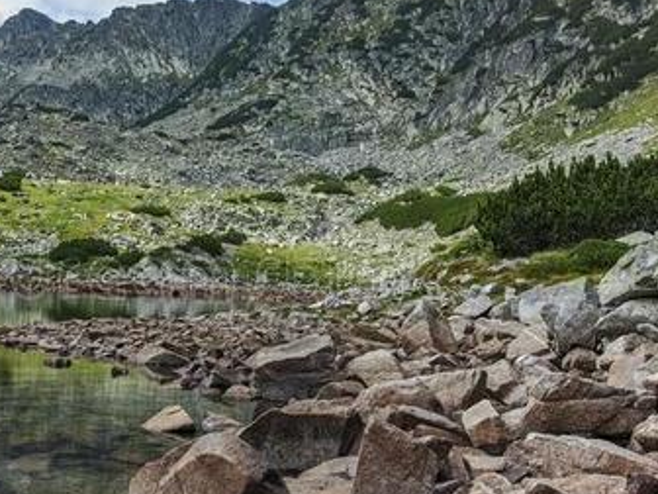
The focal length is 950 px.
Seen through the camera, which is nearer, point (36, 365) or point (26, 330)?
point (36, 365)

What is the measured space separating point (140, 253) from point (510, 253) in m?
35.5

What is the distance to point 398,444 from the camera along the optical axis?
16923mm

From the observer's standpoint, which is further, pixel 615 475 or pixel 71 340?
pixel 71 340

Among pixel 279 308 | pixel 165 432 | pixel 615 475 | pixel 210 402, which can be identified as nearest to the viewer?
pixel 615 475

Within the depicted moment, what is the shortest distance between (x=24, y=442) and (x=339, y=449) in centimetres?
716

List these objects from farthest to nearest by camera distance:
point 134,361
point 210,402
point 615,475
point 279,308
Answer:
point 279,308 → point 134,361 → point 210,402 → point 615,475

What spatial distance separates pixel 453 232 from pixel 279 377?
48389mm

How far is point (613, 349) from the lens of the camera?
82.0 ft

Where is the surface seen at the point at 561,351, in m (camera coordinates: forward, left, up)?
(27.17, -6.34, -2.89)

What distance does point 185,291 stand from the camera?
67832mm

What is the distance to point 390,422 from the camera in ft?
62.7

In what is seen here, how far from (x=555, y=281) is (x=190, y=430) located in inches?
922

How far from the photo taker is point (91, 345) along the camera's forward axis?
3681 centimetres

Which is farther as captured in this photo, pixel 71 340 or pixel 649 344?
pixel 71 340

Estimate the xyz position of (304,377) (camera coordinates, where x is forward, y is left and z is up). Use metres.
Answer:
(29.42, 0.77, -4.01)

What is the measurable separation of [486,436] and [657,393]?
329cm

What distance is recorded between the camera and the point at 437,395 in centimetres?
2269

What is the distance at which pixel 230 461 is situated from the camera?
1607 centimetres

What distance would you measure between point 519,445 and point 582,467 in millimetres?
1457

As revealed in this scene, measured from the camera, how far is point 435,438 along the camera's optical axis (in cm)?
1766

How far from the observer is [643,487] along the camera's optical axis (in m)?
14.5

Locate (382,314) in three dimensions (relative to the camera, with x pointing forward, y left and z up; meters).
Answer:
(45.91, -2.51, -3.22)
